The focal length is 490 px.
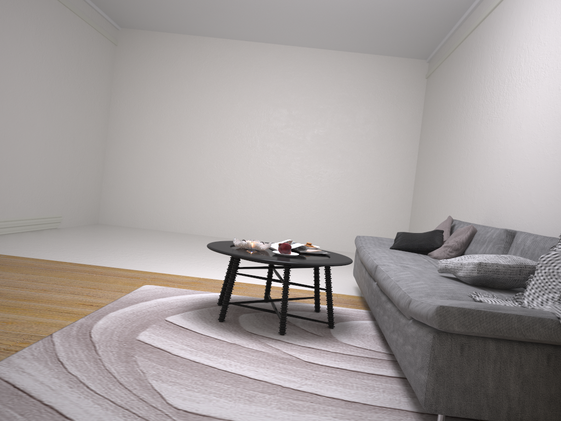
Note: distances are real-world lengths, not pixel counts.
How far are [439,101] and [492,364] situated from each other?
564cm

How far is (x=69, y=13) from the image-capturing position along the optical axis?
21.0ft

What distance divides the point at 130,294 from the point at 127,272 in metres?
0.88

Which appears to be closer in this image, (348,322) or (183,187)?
(348,322)

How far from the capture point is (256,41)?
308 inches

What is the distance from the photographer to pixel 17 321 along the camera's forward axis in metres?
2.52

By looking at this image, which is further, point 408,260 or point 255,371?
point 408,260

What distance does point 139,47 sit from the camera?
791 centimetres

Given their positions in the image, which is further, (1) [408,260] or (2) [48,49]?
(2) [48,49]

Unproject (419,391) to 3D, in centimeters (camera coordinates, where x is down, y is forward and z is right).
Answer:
(66, 177, 44)

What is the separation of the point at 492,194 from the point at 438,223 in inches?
70.1

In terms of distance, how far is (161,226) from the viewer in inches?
314

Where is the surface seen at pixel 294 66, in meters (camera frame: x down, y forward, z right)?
(-2.34, 7.85, -0.09)

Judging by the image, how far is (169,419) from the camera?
1.64m

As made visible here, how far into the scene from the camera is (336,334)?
2920 millimetres

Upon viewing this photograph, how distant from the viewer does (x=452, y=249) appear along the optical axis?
3721 millimetres

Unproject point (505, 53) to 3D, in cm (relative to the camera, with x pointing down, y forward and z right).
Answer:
(-145, 447, 189)

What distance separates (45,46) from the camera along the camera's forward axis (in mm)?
5933

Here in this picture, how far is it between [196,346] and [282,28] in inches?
225

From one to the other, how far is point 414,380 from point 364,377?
44 cm

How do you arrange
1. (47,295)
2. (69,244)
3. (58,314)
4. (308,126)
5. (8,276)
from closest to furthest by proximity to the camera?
(58,314)
(47,295)
(8,276)
(69,244)
(308,126)

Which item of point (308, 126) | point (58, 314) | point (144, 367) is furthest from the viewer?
point (308, 126)

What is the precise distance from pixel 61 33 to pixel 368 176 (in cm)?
481
